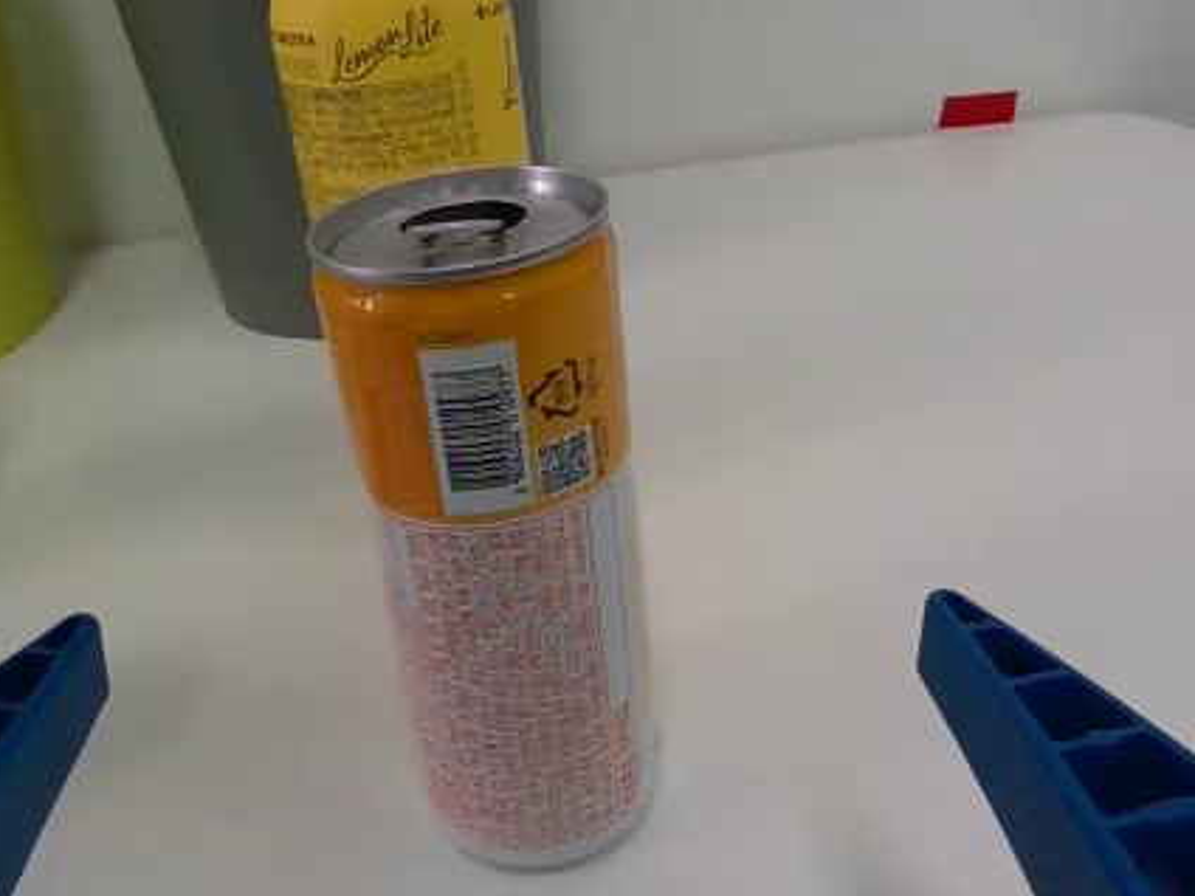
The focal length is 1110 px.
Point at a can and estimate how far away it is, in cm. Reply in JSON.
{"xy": [477, 359], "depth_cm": 17.1}
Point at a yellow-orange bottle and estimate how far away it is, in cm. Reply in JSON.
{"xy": [384, 35], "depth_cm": 26.7}
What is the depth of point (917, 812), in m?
0.226
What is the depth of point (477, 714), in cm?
20.4
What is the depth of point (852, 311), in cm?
44.2
